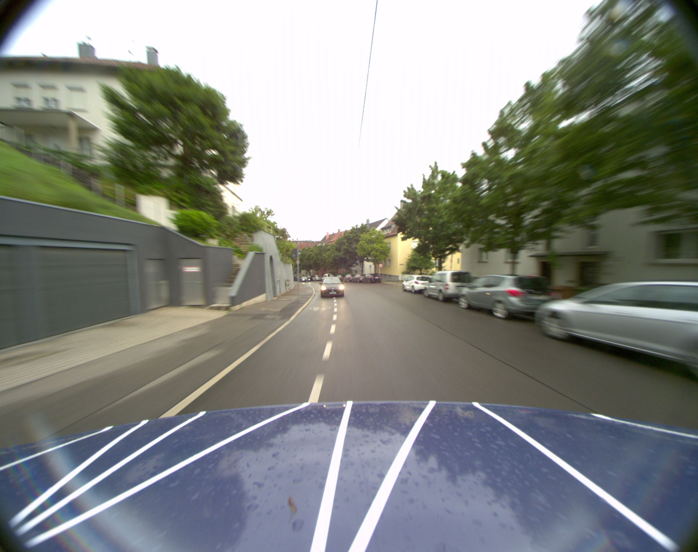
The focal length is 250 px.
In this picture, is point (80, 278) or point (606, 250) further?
point (606, 250)

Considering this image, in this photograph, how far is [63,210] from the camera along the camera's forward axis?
21.1ft

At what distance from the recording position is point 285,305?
13.0 metres

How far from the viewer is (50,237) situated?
5.99m

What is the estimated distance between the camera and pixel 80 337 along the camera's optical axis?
21.2ft

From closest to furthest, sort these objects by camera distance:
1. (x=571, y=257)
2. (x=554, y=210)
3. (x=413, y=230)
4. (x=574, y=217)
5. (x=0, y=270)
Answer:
(x=0, y=270)
(x=574, y=217)
(x=554, y=210)
(x=571, y=257)
(x=413, y=230)

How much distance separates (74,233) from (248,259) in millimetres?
5748

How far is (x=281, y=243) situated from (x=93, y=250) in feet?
57.1

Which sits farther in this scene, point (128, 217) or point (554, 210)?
point (554, 210)

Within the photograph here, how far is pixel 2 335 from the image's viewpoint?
17.2 ft

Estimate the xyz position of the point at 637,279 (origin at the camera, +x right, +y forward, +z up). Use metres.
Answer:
(11.52, 9.82, -0.01)

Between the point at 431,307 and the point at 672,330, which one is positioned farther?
the point at 431,307

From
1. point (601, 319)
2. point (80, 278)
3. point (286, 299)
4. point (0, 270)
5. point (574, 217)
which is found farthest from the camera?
point (286, 299)

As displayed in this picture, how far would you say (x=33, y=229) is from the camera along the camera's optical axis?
5.67 m

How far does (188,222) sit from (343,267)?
5255 cm

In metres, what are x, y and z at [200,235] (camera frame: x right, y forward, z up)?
(-6.16, 10.08, 1.79)

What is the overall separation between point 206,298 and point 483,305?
11096mm

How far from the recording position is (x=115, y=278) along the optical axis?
781 cm

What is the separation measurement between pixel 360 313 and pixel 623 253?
37.2 ft

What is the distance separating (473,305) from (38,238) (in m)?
13.5

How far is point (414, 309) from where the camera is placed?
36.4ft

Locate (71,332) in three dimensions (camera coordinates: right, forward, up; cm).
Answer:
(-745, 655, -144)

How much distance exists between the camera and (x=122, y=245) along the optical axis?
7943 millimetres
